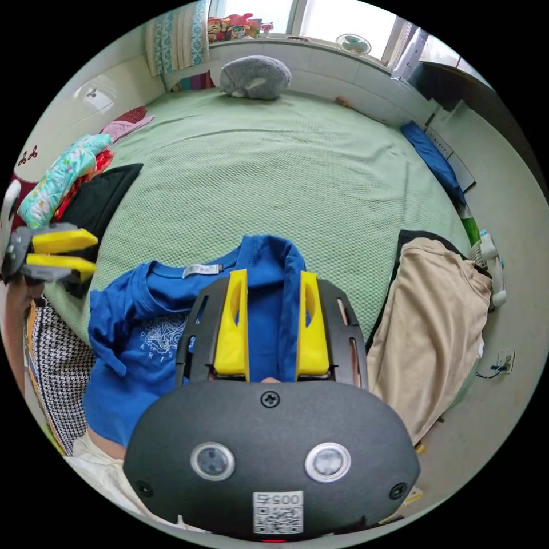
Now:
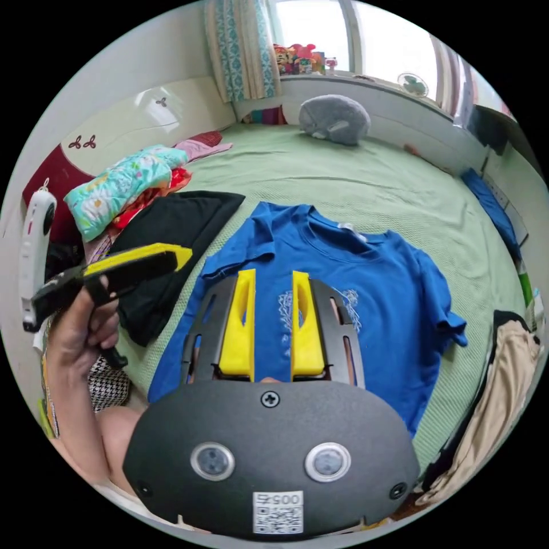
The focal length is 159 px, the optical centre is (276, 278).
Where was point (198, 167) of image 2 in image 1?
[120, 145]
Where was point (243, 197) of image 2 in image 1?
[141, 165]
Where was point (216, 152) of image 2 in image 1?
[138, 128]
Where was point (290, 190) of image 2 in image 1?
[182, 150]
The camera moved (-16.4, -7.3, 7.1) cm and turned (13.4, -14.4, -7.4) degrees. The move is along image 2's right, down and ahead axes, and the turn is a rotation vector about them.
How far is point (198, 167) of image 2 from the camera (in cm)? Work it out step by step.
Same point in image 1: (120, 145)
Lens distortion: too large to triangulate
Depth by eye ≈ 57.5 cm
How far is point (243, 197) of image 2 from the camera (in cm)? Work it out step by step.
Same point in image 1: (141, 165)
Lens distortion: too large to triangulate
Depth by eye ≈ 34.3 cm
